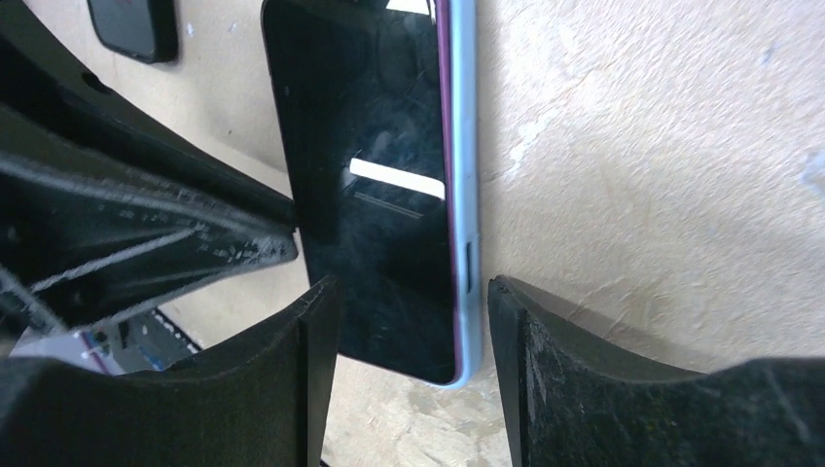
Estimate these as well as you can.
Do I correct left or right to get aligned with the phone at column 387, row 223? Answer: Left.
Tell me how much farther the gripper must advance to line up with the phone at column 387, row 223. Answer: Approximately 1.9 centimeters.
